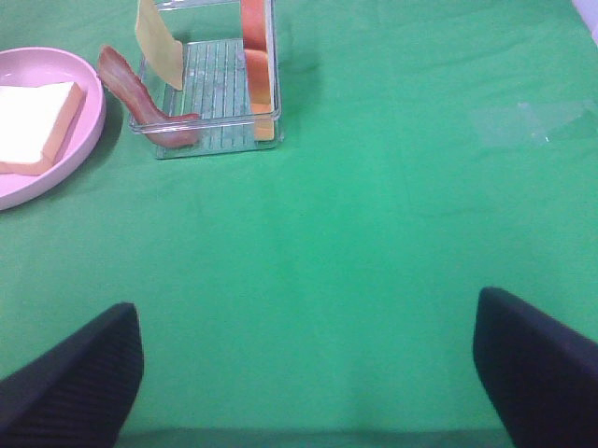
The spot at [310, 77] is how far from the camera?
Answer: About 48.6 cm
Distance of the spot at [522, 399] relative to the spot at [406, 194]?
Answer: About 30.5 cm
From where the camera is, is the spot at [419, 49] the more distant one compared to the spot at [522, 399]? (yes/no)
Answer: Yes
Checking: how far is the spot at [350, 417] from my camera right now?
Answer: About 30.3 cm
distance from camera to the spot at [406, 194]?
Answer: About 39.6 cm
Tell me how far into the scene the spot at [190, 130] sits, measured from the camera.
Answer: About 41.7 cm
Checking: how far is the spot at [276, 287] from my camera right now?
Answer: About 35.8 cm
